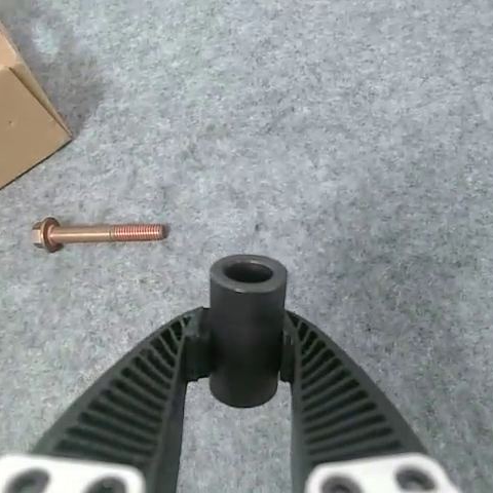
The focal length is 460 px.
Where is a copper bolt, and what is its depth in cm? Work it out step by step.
Location: (49, 235)
Opposite edges: (34, 235), (166, 235)
Span in pixels = 166 - 34 = 132 px
True span ~ 7.5 cm
Distance from the camera = focal length * true span / span in pixels = 460 * 7.5 / 132 = 26.1 cm
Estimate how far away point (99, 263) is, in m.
0.270
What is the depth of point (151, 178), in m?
0.289
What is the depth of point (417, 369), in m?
0.221
